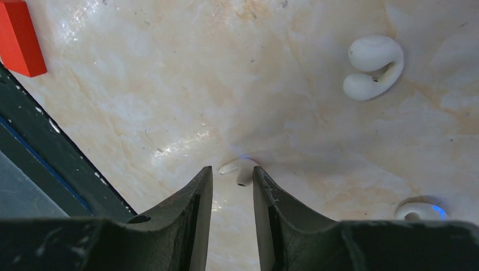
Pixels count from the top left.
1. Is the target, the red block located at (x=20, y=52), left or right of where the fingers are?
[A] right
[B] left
[B] left
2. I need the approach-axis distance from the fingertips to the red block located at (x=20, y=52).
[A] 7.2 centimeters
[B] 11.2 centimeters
[A] 7.2 centimeters
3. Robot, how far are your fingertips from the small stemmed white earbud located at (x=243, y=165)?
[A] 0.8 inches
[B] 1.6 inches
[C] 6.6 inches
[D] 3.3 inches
[A] 0.8 inches
